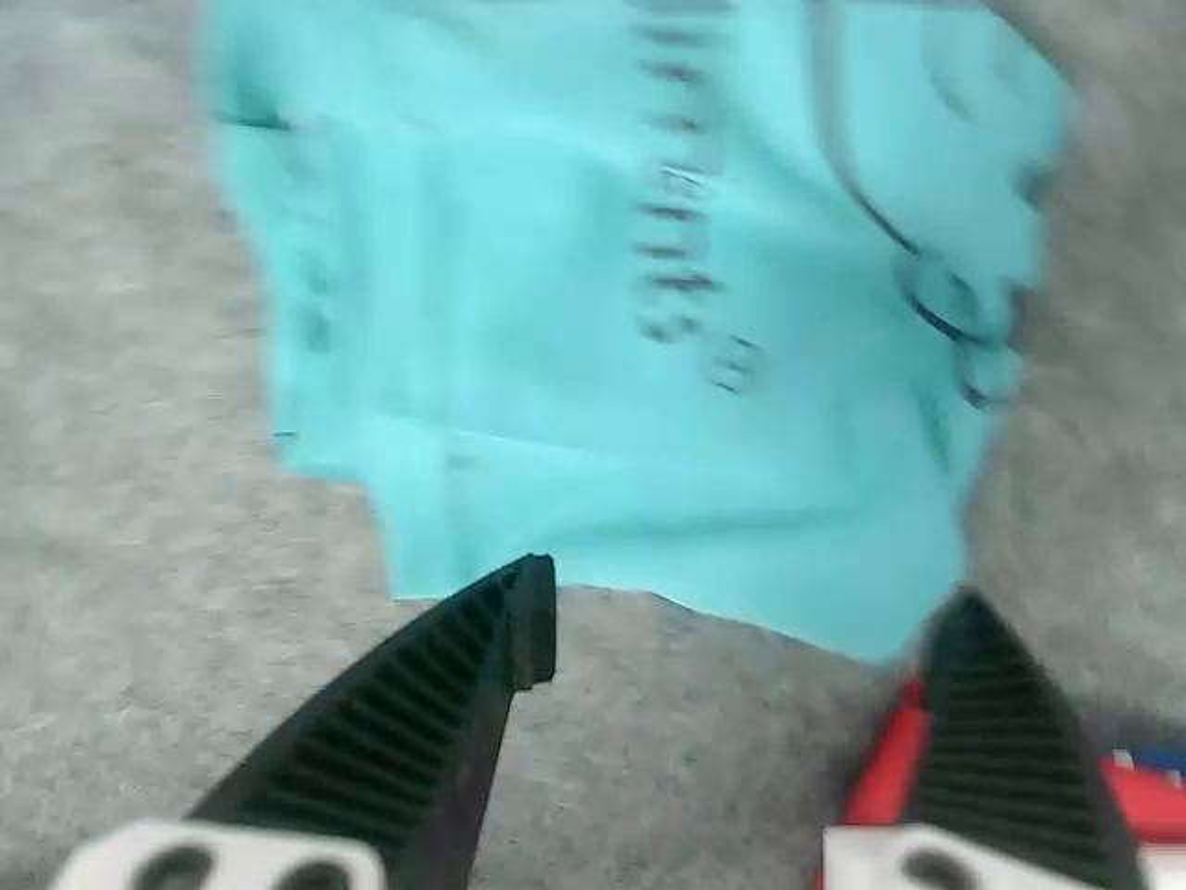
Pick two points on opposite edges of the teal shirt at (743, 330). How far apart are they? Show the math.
True size ≈ 18.3 cm
Edges: (269, 330), (1009, 330)
Size in pixels = 1009 − 269 = 740 px
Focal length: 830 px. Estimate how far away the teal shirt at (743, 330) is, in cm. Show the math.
Distance = focal length × true size ÷ size in pixels = 830 × 18.3 ÷ 740 = 20.5 cm
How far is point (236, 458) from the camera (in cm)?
21.7
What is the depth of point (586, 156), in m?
0.194
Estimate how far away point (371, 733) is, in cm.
9.2
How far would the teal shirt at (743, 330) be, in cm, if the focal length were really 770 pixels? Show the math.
Distance = focal length × true size ÷ size in pixels = 770 × 18.3 ÷ 740 = 19.0 cm
